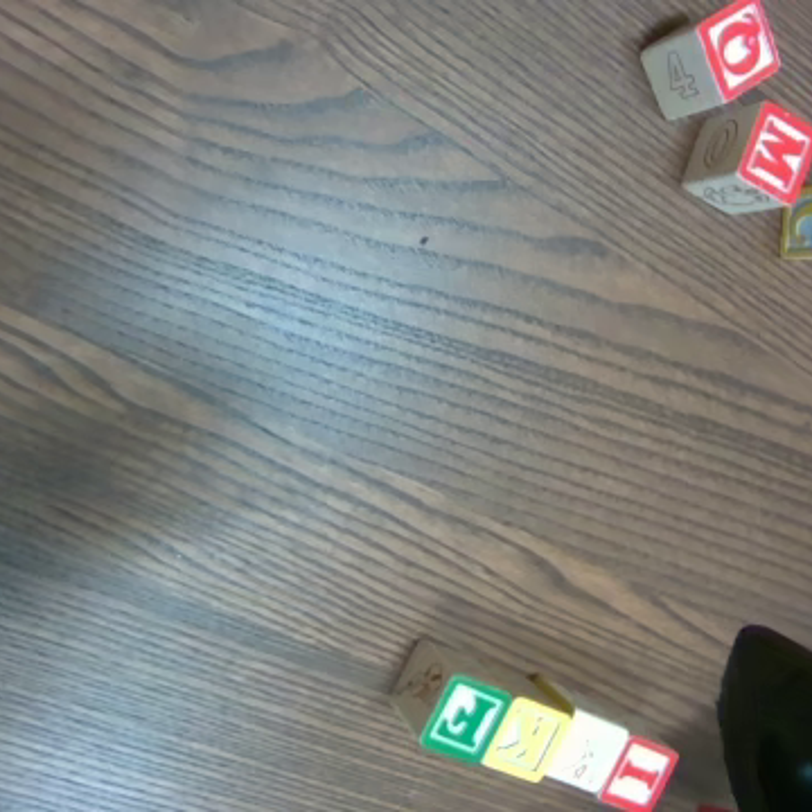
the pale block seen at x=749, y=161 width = 43 millimetres.
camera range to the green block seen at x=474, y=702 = 271 millimetres.
